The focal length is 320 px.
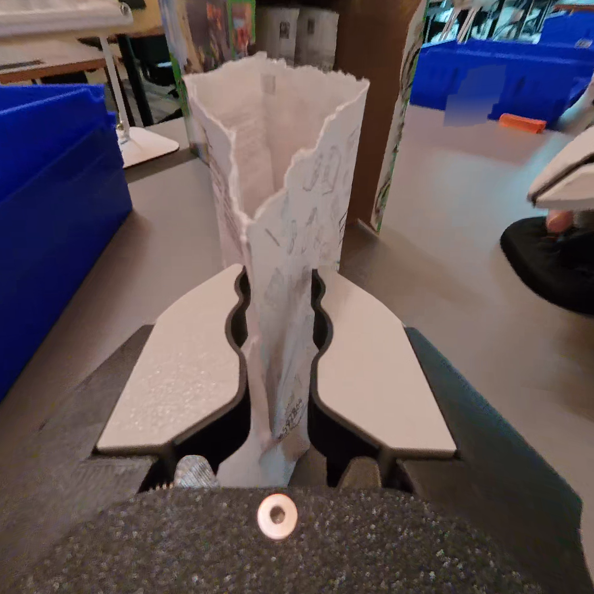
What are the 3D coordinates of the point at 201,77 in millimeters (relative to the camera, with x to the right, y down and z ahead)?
(-40, -91, 132)

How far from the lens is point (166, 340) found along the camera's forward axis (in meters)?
0.086

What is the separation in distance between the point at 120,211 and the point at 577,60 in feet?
3.002

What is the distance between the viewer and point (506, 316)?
0.873ft

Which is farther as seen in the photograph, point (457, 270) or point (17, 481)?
point (457, 270)

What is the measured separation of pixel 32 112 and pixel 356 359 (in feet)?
0.906

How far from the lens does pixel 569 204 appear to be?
0.559 feet

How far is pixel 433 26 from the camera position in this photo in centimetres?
363.4

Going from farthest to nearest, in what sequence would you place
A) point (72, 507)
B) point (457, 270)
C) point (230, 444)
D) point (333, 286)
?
point (457, 270)
point (333, 286)
point (230, 444)
point (72, 507)

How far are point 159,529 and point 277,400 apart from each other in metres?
0.094

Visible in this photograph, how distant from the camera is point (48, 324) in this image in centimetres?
24.5

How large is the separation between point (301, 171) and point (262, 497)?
8.6 cm

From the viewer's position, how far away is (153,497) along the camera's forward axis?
50 mm

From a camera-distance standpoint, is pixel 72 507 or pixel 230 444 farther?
pixel 230 444

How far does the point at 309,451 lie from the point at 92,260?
10.37 inches

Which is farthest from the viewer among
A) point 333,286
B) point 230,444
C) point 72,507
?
point 333,286

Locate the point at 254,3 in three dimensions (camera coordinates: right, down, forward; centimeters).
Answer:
(-3.2, -21.6, 23.6)

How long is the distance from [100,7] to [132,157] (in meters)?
0.176

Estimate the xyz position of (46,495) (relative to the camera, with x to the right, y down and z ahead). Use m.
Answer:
(-0.042, 0.033, 0.053)

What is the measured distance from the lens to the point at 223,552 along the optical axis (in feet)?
0.148

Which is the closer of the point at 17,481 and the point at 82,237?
the point at 17,481

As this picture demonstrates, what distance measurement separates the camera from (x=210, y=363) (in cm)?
8.0

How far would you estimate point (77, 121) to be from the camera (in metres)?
0.266
